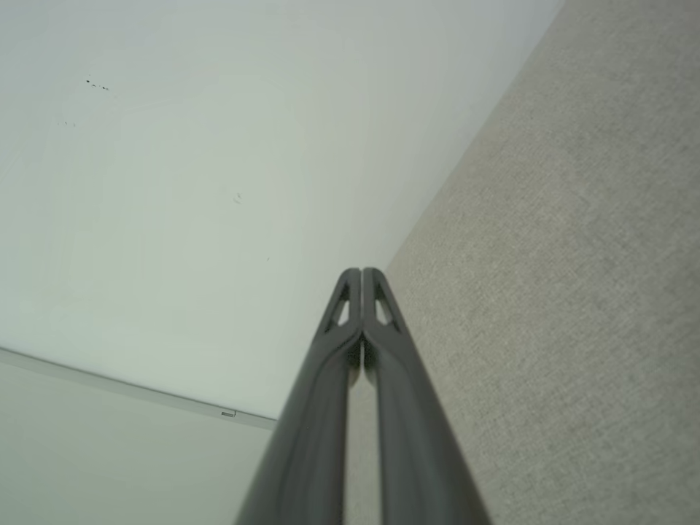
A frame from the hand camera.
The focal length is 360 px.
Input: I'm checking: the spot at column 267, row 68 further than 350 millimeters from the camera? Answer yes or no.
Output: yes
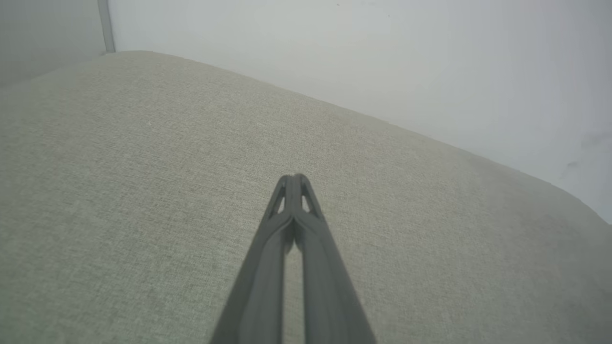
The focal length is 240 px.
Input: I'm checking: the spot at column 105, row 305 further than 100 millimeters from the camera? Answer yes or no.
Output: yes
